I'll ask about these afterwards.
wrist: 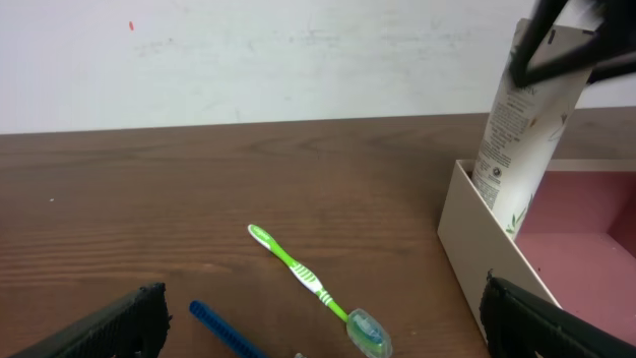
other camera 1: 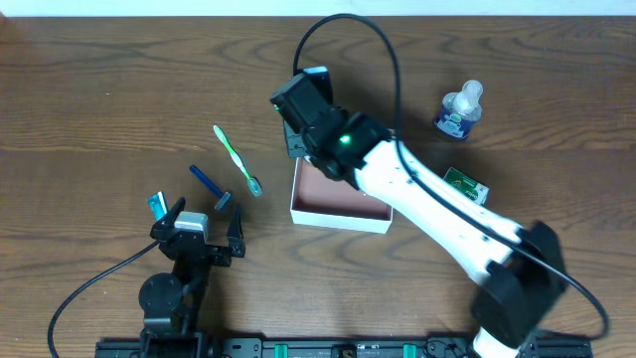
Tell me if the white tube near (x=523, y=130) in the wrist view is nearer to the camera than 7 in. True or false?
False

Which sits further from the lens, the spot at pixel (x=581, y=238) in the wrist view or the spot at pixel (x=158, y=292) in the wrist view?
The spot at pixel (x=581, y=238) in the wrist view

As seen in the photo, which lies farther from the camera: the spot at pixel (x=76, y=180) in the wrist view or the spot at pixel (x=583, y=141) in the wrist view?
The spot at pixel (x=583, y=141) in the wrist view

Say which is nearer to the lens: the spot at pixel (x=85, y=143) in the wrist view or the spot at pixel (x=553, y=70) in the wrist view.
The spot at pixel (x=553, y=70) in the wrist view

